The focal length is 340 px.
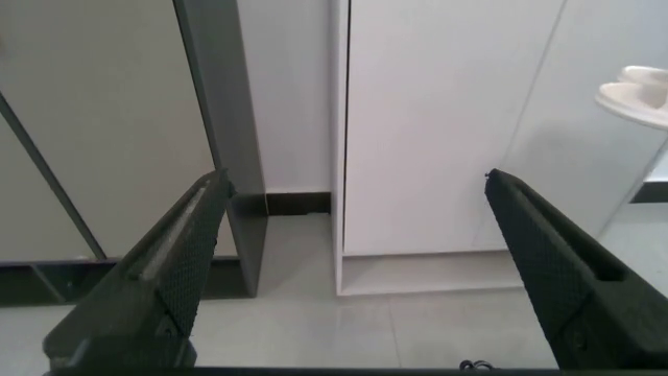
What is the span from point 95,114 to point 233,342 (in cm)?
45.6

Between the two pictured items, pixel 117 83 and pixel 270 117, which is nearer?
pixel 117 83

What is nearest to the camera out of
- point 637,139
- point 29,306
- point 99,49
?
point 99,49

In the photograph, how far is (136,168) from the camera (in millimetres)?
504

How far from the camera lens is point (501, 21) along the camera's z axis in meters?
0.40

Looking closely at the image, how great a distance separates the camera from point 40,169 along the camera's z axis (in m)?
0.49

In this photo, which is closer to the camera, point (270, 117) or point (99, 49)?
point (99, 49)

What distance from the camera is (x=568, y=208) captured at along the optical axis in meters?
0.62

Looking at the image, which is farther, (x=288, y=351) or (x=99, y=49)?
(x=288, y=351)

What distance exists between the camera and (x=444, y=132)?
1.636 feet

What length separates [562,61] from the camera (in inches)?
17.26

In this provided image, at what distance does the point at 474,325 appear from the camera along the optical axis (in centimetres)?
69.1

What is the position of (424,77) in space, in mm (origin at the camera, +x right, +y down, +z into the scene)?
(117, -150, 445)

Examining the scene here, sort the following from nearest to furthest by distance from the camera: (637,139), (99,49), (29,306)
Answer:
(99,49), (637,139), (29,306)

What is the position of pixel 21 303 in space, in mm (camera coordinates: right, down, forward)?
(-639, 226, 694)

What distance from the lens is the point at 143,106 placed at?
445 mm

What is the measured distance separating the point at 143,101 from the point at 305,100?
13.51 inches

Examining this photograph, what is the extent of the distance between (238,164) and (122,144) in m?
0.19

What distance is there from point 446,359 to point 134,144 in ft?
2.10

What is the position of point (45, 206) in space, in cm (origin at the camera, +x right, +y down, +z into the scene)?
(-45.8, 2.1, 53.8)

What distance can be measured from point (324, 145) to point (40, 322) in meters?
0.68

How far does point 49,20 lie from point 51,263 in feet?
1.48

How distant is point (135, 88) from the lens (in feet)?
1.41
